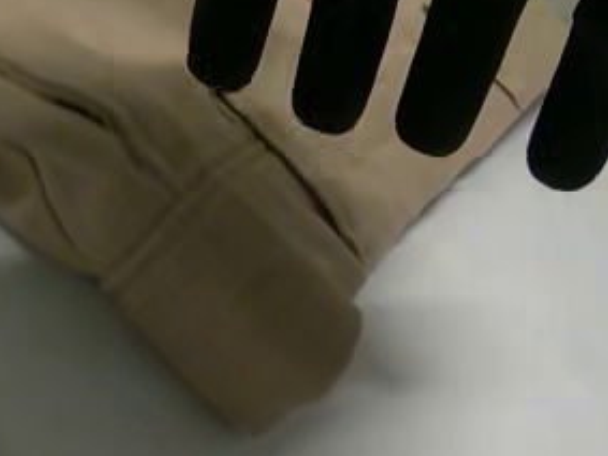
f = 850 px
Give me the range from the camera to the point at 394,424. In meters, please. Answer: 0.192 meters
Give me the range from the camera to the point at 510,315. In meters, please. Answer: 0.256 meters
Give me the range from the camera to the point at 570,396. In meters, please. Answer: 0.241 meters
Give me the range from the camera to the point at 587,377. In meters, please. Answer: 0.255 meters
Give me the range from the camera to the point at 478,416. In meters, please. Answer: 0.212 meters
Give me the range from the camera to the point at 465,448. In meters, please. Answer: 0.201 meters
